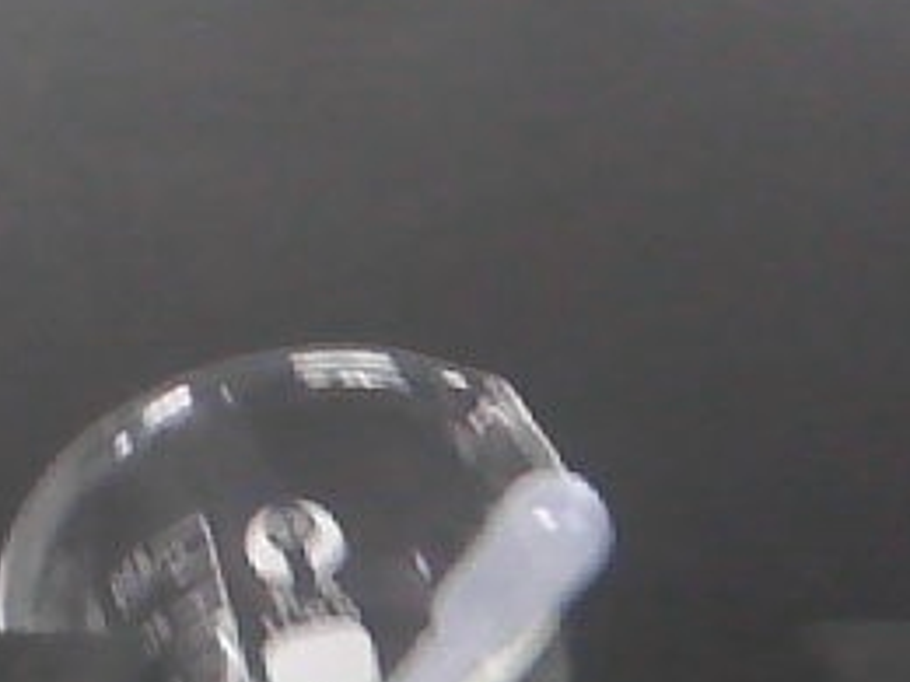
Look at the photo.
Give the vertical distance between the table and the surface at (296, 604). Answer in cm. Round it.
5 cm

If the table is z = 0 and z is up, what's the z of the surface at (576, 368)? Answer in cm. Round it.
0 cm

